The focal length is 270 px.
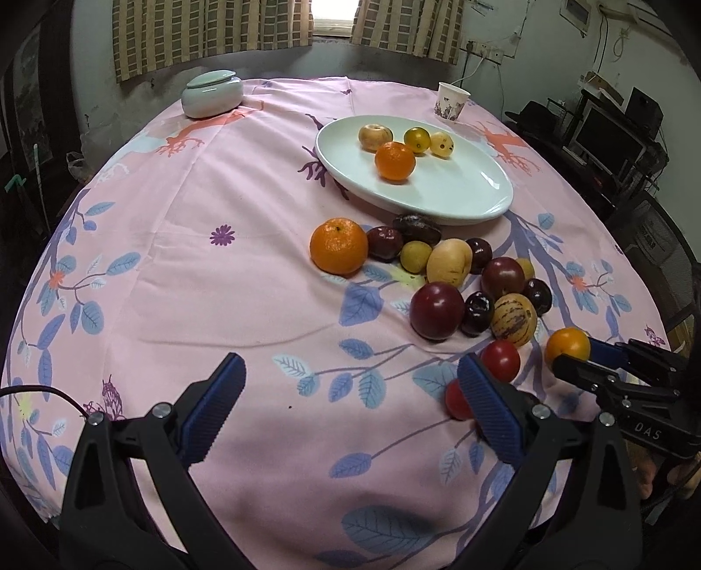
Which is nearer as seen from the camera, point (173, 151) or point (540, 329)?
point (540, 329)

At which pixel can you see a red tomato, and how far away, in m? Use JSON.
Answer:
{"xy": [455, 399], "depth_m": 0.143}

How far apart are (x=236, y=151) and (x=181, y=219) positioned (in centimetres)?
15.2

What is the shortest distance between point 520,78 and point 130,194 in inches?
66.52

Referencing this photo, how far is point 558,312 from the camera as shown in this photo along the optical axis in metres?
0.216

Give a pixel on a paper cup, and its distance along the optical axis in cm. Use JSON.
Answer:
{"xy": [451, 101], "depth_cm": 44.9}

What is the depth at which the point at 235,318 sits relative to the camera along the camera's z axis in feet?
0.596

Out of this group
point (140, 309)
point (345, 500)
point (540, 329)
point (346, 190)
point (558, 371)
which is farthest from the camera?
point (346, 190)

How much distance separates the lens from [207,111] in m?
0.412

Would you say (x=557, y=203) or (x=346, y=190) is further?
(x=557, y=203)

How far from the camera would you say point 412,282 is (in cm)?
21.9

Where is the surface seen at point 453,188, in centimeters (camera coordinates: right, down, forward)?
(13.0, -11.3, 31.0)

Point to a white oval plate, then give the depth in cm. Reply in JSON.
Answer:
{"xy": [460, 193], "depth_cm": 30.6}

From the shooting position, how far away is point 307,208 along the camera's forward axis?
26.5 cm

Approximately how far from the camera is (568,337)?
143 mm

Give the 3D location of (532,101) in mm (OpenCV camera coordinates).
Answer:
(937, -909, 913)

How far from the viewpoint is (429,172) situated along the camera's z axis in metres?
0.326

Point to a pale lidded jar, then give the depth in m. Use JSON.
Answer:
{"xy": [212, 94], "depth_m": 0.389}

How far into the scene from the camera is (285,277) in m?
0.208

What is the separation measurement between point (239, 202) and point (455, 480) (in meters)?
0.301

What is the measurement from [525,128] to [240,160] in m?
1.354
